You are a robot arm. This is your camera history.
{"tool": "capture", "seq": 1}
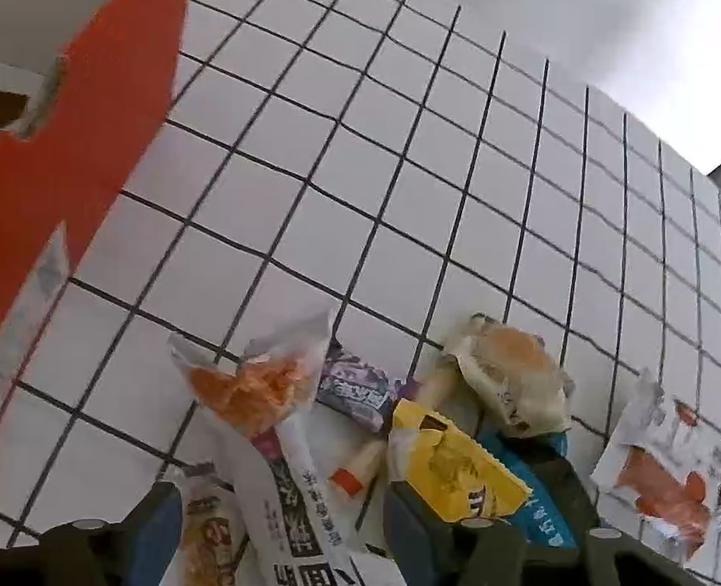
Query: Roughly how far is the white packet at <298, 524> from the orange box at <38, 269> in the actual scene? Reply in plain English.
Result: Straight-line distance, the white packet at <298, 524> to the orange box at <38, 269>: 111 mm.
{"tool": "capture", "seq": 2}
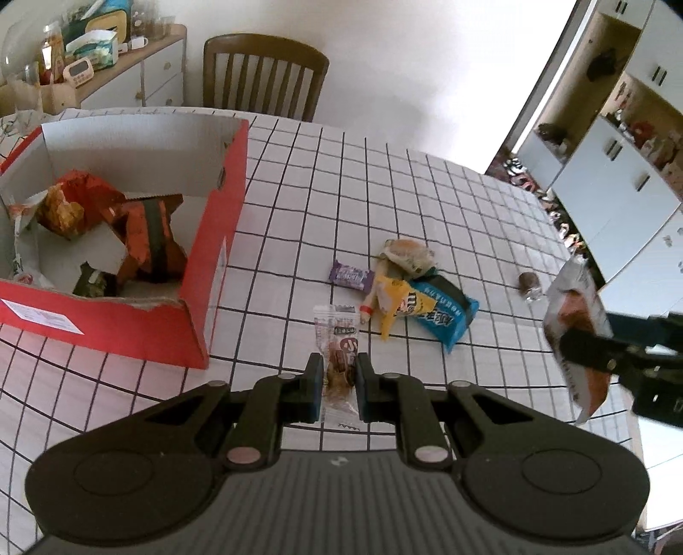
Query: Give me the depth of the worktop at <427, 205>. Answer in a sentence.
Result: The distance from the camera to the worktop at <427, 205> is 419 mm.
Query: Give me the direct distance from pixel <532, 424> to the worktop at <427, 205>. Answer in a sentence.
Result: The worktop at <427, 205> lies at a distance from pixel <532, 424> of about 392 mm.
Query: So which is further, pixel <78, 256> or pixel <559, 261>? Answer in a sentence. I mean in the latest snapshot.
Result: Comparing how far pixel <78, 256> and pixel <559, 261> are from the camera, the farther is pixel <559, 261>.
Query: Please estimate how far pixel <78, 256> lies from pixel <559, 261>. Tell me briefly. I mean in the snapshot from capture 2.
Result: Between pixel <78, 256> and pixel <559, 261>, the distance is 661 mm.
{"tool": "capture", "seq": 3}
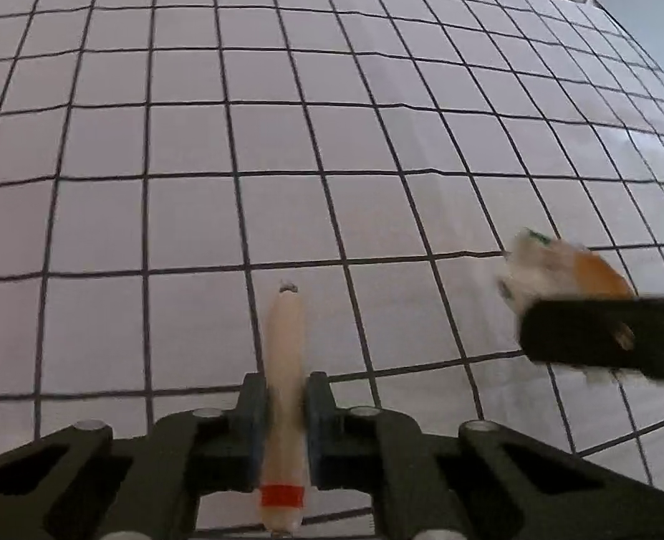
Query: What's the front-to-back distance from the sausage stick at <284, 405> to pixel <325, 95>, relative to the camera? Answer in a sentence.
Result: The distance from the camera to pixel <325, 95> exceeds that to the sausage stick at <284, 405> by 123 mm.
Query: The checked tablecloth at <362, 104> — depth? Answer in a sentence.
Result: In this image, the depth of the checked tablecloth at <362, 104> is roughly 257 mm.
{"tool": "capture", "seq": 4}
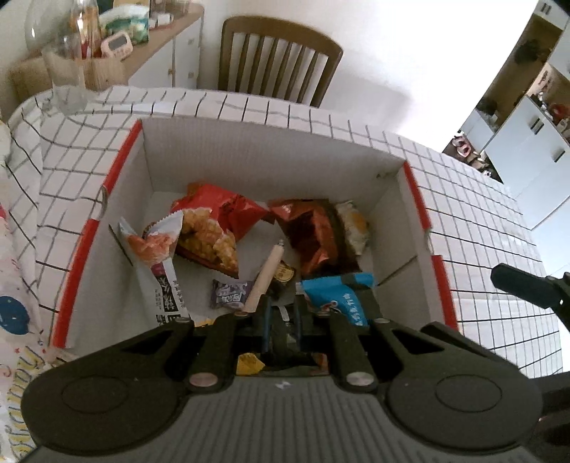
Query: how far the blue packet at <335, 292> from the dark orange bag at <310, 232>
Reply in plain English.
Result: Straight-line distance, the blue packet at <335, 292> to the dark orange bag at <310, 232>: 62 mm.
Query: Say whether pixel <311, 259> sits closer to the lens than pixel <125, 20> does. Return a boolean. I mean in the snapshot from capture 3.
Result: true
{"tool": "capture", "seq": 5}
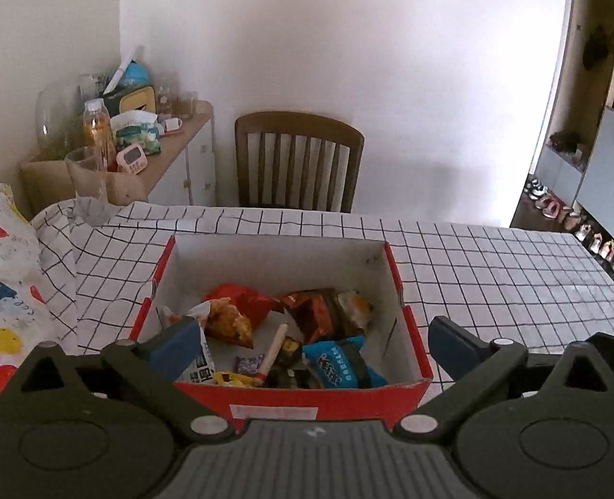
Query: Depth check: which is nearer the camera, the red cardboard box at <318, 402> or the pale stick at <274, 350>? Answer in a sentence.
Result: In the comparison between the red cardboard box at <318, 402> and the pale stick at <274, 350>, the closer to the camera is the red cardboard box.
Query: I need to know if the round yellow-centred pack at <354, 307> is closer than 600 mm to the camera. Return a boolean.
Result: true
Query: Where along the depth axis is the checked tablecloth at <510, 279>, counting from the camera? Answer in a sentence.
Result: The distance from the camera to the checked tablecloth at <510, 279> is 539 mm.
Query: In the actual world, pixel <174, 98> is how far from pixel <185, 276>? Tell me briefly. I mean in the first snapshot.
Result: Going straight from pixel <174, 98> to pixel <185, 276> covers 95 mm.
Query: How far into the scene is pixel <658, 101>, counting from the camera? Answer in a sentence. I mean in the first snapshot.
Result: Relative to the camera, pixel <658, 101> sits at a depth of 1007 mm.
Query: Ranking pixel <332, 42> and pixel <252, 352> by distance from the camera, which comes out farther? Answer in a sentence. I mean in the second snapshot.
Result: Of pixel <332, 42> and pixel <252, 352>, the one farther from the camera is pixel <332, 42>.
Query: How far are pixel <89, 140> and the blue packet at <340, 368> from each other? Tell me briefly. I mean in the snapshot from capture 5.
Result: Straight-line distance, pixel <89, 140> to the blue packet at <340, 368>: 647 mm.
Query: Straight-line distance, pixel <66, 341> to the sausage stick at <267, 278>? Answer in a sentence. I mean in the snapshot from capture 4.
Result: distance from pixel <66, 341> to the sausage stick at <267, 278> is roughly 163 mm
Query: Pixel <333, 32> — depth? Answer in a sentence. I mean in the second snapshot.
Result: As far as I can tell, pixel <333, 32> is 777 mm from the camera.
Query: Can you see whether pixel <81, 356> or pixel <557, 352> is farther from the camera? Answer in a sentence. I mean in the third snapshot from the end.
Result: When pixel <81, 356> and pixel <557, 352> are compared by camera distance, the farther is pixel <81, 356>.
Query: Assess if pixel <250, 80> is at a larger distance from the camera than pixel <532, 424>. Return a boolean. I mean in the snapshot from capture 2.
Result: true
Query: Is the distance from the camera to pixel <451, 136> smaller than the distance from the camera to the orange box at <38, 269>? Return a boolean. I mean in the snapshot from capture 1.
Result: false
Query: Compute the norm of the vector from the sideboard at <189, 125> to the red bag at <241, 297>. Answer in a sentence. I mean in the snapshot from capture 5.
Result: Taking depth into account, the sideboard at <189, 125> and the red bag at <241, 297> are 778 mm apart.
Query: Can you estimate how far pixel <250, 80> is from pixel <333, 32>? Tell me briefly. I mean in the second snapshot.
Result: From pixel <333, 32> to pixel <250, 80> it is 319 mm.
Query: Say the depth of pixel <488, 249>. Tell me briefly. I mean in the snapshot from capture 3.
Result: The depth at pixel <488, 249> is 223 mm.
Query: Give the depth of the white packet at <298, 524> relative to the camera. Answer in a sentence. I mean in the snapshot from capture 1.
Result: The camera's distance to the white packet at <298, 524> comes out to 153 mm.
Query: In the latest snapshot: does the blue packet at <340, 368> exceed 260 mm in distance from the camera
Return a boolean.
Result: true
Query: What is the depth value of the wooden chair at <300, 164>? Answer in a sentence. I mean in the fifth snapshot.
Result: The camera's distance to the wooden chair at <300, 164> comes out to 1199 mm.
